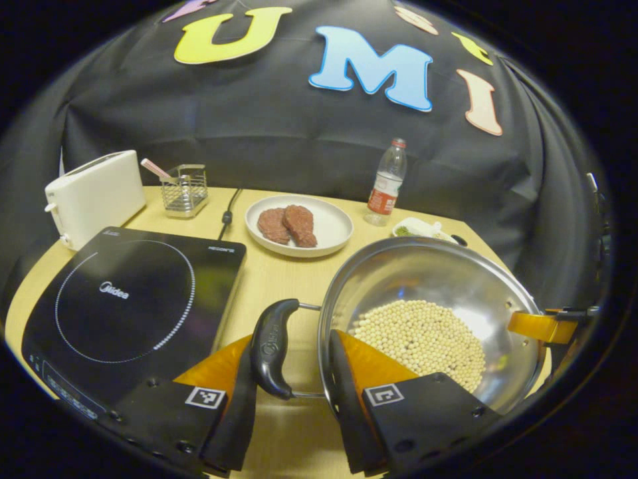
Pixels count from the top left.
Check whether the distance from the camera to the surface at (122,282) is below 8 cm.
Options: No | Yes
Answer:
No
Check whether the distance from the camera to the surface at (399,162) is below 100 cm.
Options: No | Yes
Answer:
Yes
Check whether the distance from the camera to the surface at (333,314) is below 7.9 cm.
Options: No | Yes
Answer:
No
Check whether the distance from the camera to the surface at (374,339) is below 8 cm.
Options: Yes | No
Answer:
No
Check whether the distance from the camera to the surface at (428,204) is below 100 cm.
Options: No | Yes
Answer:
Yes
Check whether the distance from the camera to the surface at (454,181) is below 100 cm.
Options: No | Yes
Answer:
Yes
